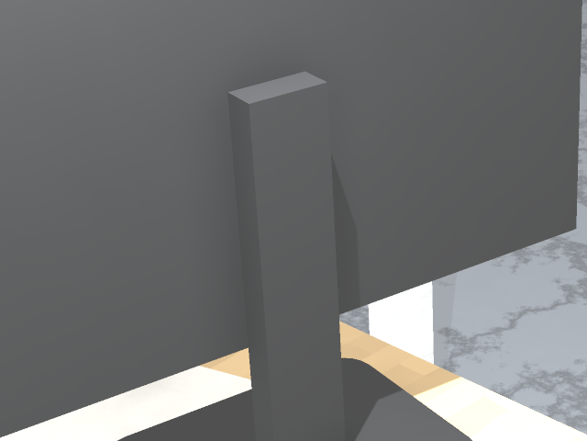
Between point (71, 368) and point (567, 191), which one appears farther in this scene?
point (567, 191)

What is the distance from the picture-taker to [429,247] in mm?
1038

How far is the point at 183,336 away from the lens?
3.120 ft

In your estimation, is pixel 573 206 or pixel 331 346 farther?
pixel 573 206

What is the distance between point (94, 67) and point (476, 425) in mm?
400

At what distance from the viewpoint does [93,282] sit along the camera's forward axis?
901mm

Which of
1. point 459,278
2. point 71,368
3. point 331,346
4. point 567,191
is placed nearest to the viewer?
point 71,368

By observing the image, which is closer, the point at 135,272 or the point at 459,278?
the point at 135,272

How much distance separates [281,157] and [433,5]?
150 mm

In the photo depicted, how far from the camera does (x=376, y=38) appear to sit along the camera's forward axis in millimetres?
952

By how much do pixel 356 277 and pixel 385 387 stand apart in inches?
4.95

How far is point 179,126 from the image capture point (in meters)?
0.896

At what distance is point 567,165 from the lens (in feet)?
3.553

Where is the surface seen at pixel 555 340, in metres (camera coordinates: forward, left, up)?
(2.843, -0.493, -0.225)

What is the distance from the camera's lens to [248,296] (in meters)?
0.959

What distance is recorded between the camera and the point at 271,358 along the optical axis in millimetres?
961

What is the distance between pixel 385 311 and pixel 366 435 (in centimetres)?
135.3

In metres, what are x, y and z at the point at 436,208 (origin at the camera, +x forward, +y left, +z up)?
(1.029, -0.097, 0.008)

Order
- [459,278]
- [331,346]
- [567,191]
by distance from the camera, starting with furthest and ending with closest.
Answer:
[459,278] → [567,191] → [331,346]

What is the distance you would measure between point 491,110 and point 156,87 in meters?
0.260

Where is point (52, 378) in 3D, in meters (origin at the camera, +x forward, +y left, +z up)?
(0.909, 0.145, -0.095)

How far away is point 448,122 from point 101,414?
336 millimetres

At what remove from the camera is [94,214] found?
0.885 m
